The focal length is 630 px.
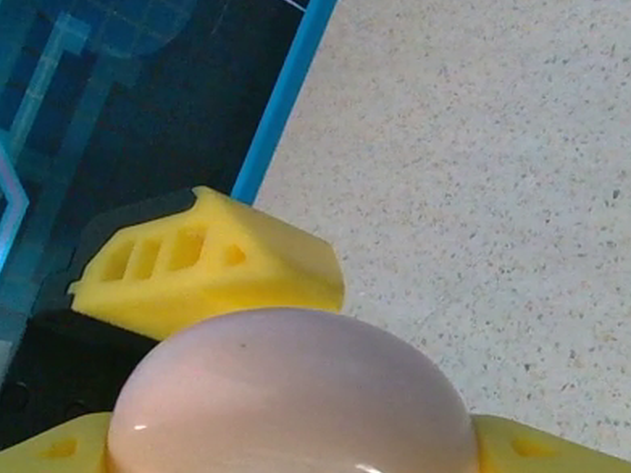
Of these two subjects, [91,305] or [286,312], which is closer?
[286,312]

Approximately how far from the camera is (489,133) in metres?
0.438

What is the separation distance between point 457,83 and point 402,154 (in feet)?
0.224

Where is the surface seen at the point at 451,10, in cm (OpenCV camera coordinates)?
(11.1, -18.6, 51.8)

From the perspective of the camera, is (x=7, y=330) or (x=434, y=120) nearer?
(x=434, y=120)

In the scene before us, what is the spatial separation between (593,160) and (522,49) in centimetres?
11.5

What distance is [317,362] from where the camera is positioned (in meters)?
0.075

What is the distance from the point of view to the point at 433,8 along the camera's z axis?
0.539 m

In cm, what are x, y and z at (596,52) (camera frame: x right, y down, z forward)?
(17.2, -11.3, 39.0)

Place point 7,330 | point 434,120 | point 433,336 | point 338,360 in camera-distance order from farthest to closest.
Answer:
1. point 7,330
2. point 434,120
3. point 433,336
4. point 338,360

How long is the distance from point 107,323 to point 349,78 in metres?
0.506

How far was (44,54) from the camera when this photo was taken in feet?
2.035

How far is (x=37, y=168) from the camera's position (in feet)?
2.086

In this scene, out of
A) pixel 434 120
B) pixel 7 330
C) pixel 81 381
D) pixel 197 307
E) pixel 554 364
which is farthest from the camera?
pixel 7 330

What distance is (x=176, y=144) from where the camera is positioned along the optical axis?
70.8 centimetres

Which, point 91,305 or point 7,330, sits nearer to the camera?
point 91,305

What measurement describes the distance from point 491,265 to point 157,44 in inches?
17.99

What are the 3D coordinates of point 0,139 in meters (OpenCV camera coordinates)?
(-0.315, -0.097, 0.613)

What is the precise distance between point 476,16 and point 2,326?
54.5 centimetres

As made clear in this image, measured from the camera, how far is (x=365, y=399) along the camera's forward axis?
0.074 metres

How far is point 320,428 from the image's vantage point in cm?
7.2

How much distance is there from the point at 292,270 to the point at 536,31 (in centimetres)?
38.5

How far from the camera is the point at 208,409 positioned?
73 millimetres
